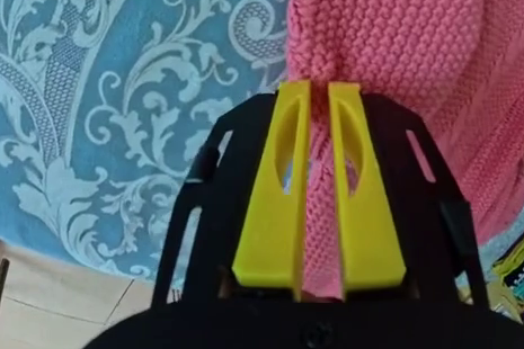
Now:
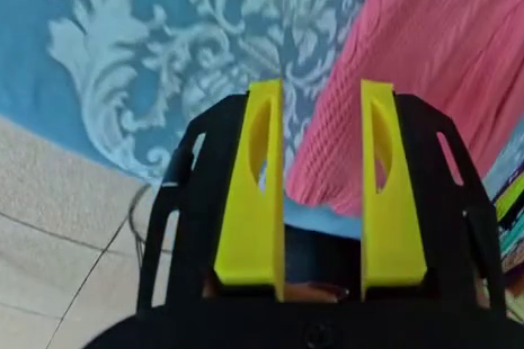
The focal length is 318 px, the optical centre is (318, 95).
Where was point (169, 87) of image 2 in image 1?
[132, 224]
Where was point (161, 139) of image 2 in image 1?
[137, 259]
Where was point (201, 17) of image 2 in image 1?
[143, 170]
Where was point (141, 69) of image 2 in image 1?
[102, 214]
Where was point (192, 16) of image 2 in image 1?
[133, 170]
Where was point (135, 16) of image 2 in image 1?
[80, 177]
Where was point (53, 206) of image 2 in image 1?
hidden
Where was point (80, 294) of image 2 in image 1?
[124, 300]
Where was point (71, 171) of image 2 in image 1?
hidden
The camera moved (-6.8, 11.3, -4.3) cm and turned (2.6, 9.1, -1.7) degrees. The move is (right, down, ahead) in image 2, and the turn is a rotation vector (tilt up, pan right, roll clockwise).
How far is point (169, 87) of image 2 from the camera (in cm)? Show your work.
In image 1: (132, 224)
Lens distortion: too large to triangulate
Depth by eye ≈ 22.8 cm
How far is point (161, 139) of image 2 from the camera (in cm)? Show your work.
In image 1: (137, 259)
Lens distortion: too large to triangulate
Depth by eye ≈ 24.1 cm
